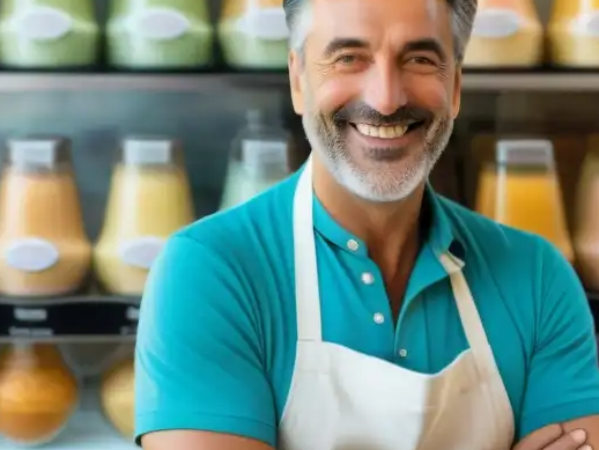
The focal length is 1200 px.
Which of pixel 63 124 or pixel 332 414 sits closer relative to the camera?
pixel 332 414

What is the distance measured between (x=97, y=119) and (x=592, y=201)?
93cm

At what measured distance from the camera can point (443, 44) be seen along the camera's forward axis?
1257 mm

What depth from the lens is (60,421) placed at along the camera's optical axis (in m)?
1.97

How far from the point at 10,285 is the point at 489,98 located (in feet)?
2.99

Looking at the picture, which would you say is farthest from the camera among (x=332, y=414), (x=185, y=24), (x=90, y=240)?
(x=90, y=240)

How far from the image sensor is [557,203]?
74.9 inches

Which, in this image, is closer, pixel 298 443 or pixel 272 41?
pixel 298 443

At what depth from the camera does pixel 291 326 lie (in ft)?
4.20

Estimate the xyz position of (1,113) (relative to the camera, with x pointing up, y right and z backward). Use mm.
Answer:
(207, -551, -2249)

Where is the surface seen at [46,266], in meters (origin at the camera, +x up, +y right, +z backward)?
(-0.06, -0.39, -1.89)

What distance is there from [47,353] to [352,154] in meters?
0.93

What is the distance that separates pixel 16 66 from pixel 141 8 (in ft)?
0.71

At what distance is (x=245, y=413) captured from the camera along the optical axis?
1.20 m

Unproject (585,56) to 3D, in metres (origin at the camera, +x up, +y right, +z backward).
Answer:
(0.27, 0.46, -1.87)

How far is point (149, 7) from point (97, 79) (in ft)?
0.46

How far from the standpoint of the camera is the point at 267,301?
128 cm

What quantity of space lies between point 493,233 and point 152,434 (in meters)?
0.47

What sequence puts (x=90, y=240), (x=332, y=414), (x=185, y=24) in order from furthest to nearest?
(x=90, y=240), (x=185, y=24), (x=332, y=414)

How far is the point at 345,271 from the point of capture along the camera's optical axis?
1.31 meters

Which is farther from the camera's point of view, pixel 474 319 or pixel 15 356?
pixel 15 356

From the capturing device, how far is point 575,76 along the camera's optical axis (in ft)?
6.00

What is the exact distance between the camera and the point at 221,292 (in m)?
1.24
